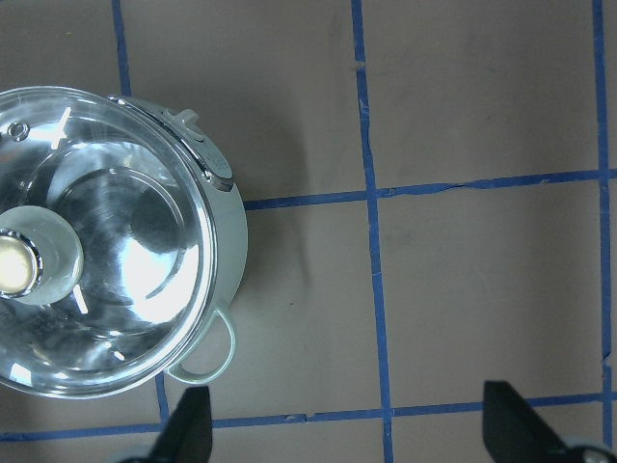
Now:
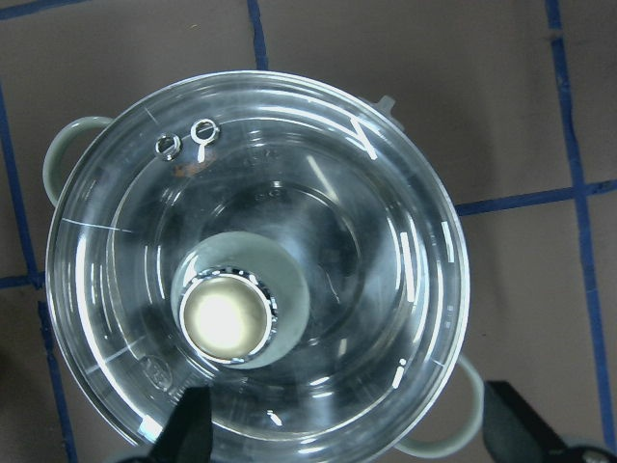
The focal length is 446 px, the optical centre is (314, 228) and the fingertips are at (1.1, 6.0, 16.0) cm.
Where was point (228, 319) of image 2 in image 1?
[12, 267]
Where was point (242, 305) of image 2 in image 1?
[22, 258]
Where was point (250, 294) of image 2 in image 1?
[26, 252]
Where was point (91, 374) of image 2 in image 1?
out of view
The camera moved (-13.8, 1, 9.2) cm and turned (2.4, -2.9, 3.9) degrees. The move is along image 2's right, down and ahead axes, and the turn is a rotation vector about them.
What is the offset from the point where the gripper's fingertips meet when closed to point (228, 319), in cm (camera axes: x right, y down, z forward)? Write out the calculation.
Same point in image 1: (12, 267)
Lens distortion: small
With the camera's turn undone = (12, 267) rotated by (-2.4, 2.9, -3.9) degrees = (46, 304)
Parallax in x = 46 - 228 = -182 px
Pixels from centre = 46 - 314 = -268 px
Depth = (focal length × move right - pixels from centre × move ahead) / parallax = (446 × (-13.8) - (-268) × 9.2) / (-182) = (-6154.8 - (-2465.6)) / (-182) = -3689.2 / (-182) = 20.3 cm
Right of the camera = (x - centre x) × depth / focal length = (228 - 314) × 20.3 / 446 = -3.9 cm
Down from the camera = (y - centre y) × depth / focal length = (319 - 228) × 20.3 / 446 = 4.1 cm
Offset = (right, down, depth) - fingertips = (-3.9, 4.1, 20.3) - (1.1, 6.0, 16.0) = (-5.0, -1.9, 4.3) cm
Would closing now pinch that exact spot? no
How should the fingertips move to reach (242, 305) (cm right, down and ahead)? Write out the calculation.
Same point in image 1: (22, 258)
Lens distortion: small
With the camera's turn undone = (22, 258) rotated by (-2.4, 2.9, -3.9) degrees = (55, 294)
Parallax in x = 55 - 242 = -187 px
Pixels from centre = 55 - 314 = -259 px
Depth = (focal length × move right - pixels from centre × move ahead) / parallax = (446 × (-13.8) - (-259) × 9.2) / (-187) = (-6154.8 - (-2382.8)) / (-187) = -3772 / (-187) = 20.2 cm
Right of the camera = (x - centre x) × depth / focal length = (242 - 314) × 20.2 / 446 = -3.3 cm
Down from the camera = (y - centre y) × depth / focal length = (305 - 228) × 20.2 / 446 = 3.5 cm
Offset = (right, down, depth) - fingertips = (-3.3, 3.5, 20.2) - (1.1, 6.0, 16.0) = (-4.4, -2.5, 4.2) cm
Would closing now pinch that exact spot? no
